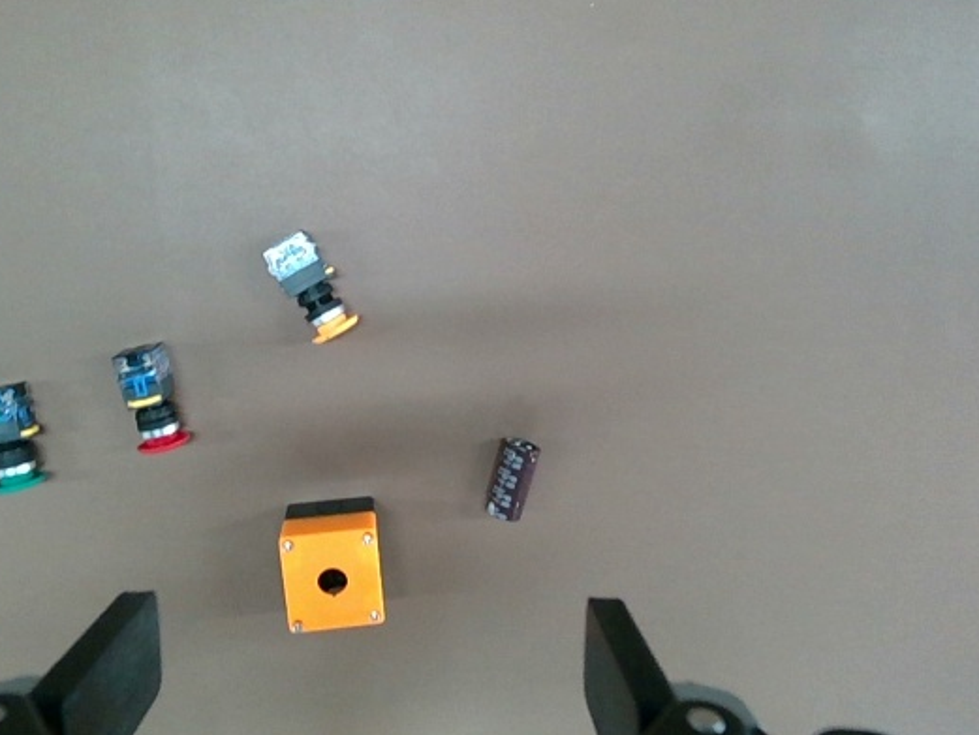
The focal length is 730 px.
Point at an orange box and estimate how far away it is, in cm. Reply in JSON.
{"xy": [329, 536], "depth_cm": 53.3}
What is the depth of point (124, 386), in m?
0.522
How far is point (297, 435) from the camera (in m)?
0.576
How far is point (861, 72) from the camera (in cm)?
55.8
